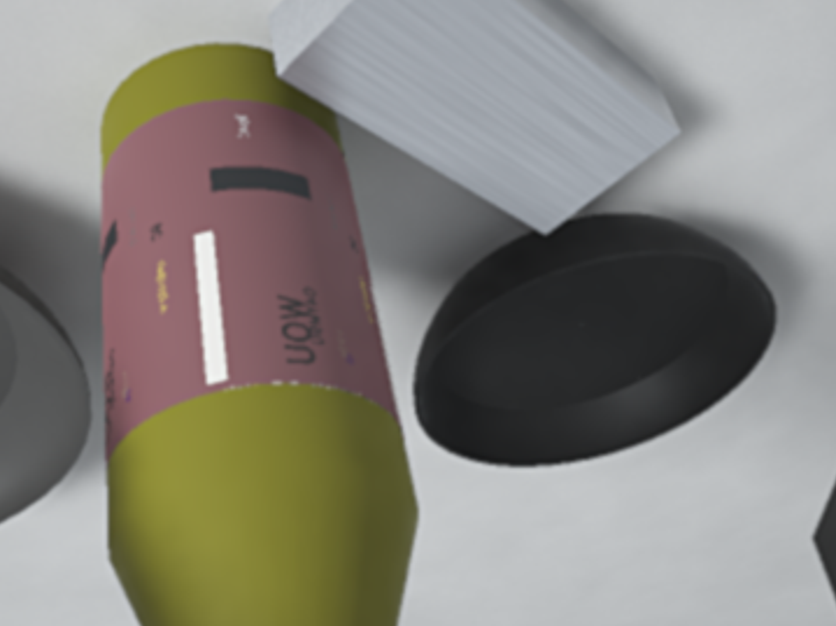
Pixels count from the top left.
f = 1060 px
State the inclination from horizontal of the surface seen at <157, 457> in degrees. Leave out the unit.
90
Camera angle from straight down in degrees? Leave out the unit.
54
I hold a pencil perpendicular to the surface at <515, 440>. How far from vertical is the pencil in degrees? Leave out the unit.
71
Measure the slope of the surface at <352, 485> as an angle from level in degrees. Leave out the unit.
69
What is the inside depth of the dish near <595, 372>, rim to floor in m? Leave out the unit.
0.015
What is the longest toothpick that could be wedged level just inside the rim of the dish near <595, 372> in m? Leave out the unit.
0.087
